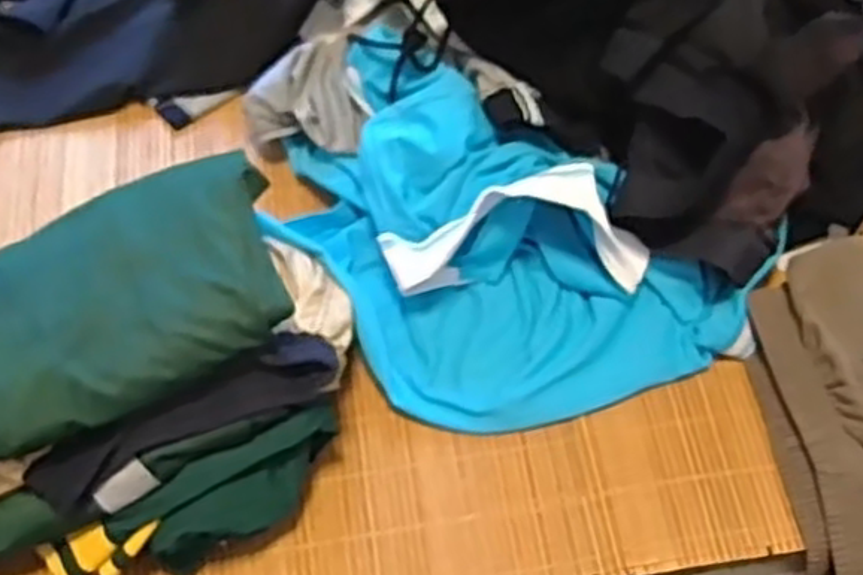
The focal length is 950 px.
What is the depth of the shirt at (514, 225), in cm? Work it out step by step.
Edge pixels: (290, 136), (685, 378)
Actual span ≈ 39.4 cm
Apparent span = √((685 − 290)² + (378 − 136)²) = 463 px
Depth = focal length × actual span ÷ apparent span = 950 × 39.4 ÷ 463 = 80.8 cm
